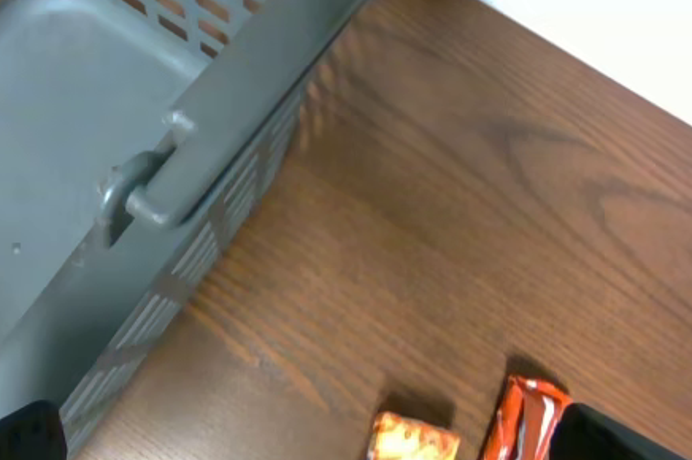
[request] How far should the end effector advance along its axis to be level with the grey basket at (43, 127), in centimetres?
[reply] Around 26.8 cm
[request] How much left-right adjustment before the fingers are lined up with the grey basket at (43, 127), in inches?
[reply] Left: 6.8 in
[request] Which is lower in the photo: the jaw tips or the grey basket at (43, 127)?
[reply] The jaw tips
